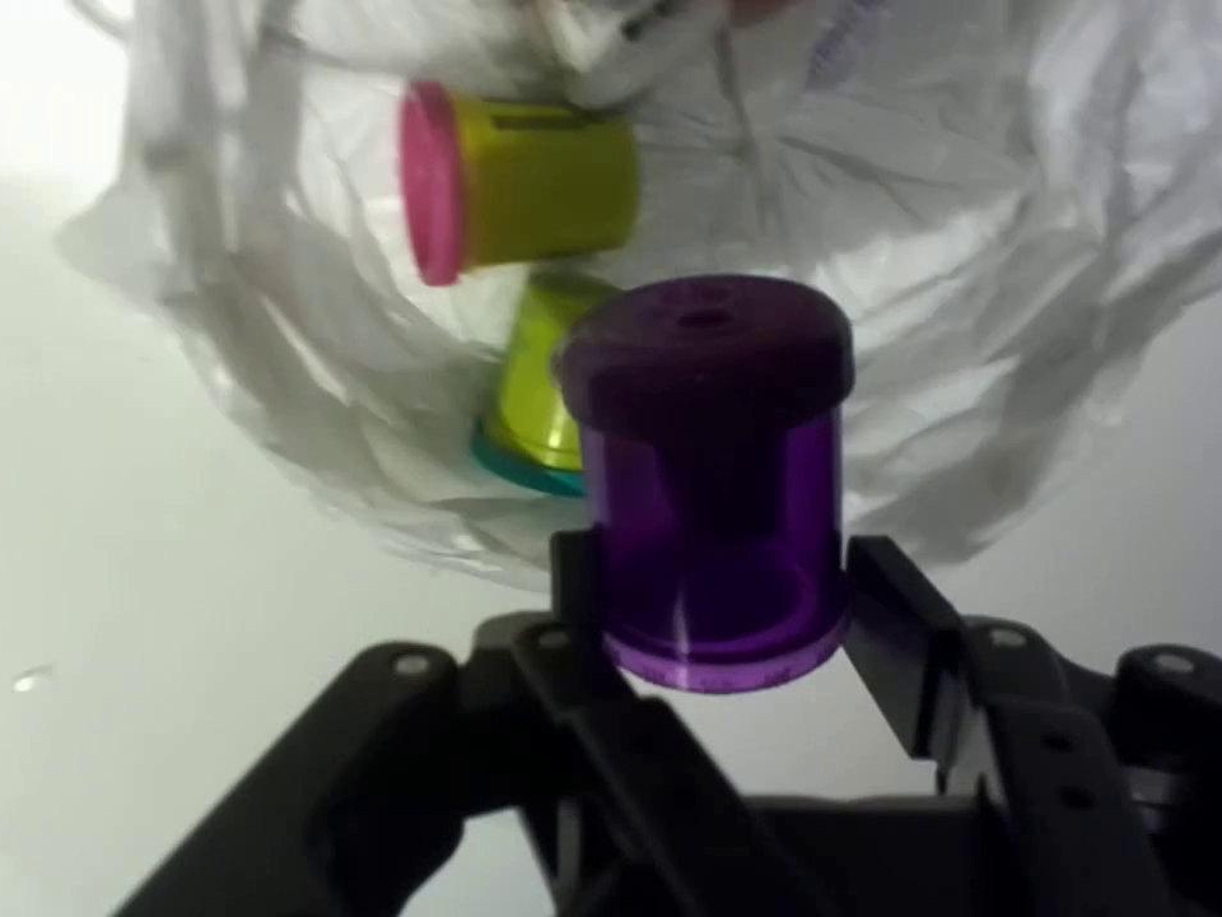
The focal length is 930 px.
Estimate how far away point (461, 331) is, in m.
0.279
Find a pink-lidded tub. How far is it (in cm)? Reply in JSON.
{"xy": [546, 186], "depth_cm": 22.9}
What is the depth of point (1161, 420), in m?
0.376
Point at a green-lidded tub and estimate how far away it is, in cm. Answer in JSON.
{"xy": [537, 394], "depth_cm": 25.4}
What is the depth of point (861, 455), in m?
0.319
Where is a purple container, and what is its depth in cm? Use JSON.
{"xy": [709, 483], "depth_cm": 14.5}
